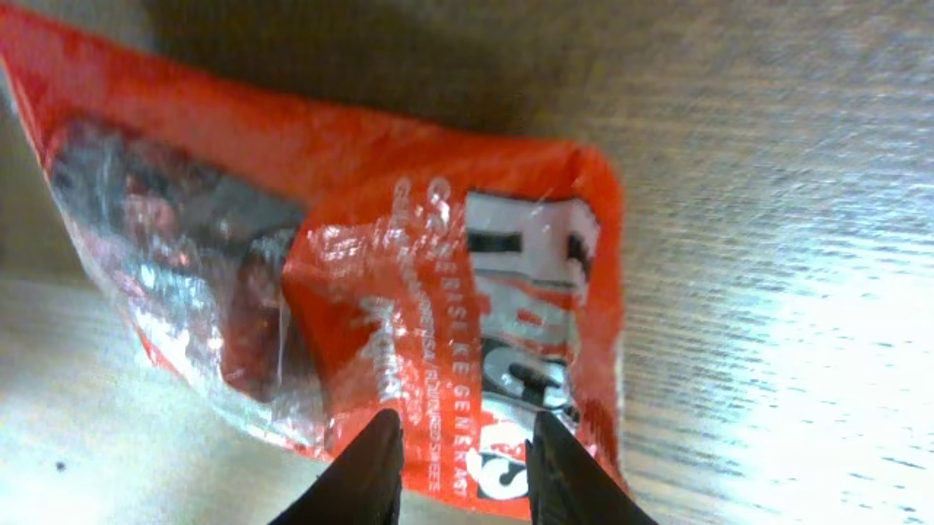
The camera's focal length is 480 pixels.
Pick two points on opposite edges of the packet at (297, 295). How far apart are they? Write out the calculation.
Physical size ≈ 7.7 cm
Endpoints: (263, 438), (344, 107)
Apparent size = √((344 - 263)² + (438 - 107)²) = 341 px
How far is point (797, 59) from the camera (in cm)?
7.4
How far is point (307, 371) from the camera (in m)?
0.10
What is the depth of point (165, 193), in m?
0.10
